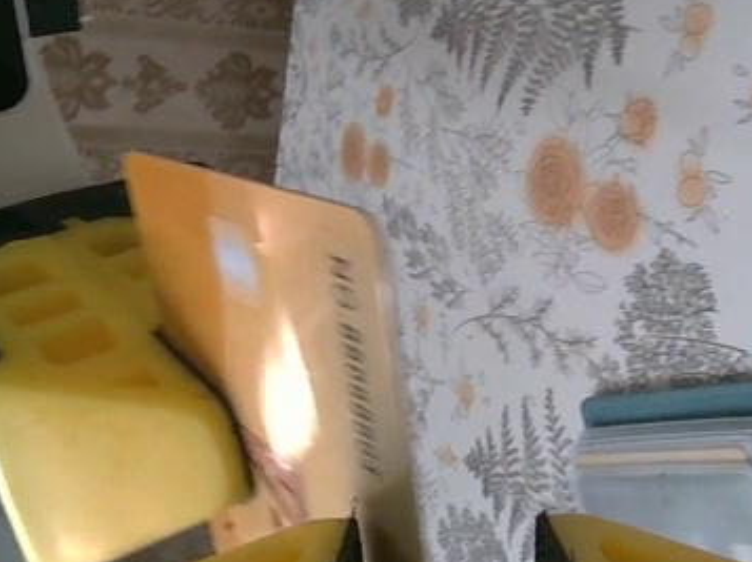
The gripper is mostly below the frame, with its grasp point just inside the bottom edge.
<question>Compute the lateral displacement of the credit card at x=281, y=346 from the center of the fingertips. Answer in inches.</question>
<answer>Left by 0.8 inches.</answer>
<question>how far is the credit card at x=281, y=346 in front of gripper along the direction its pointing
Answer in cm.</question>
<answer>1.1 centimeters.</answer>
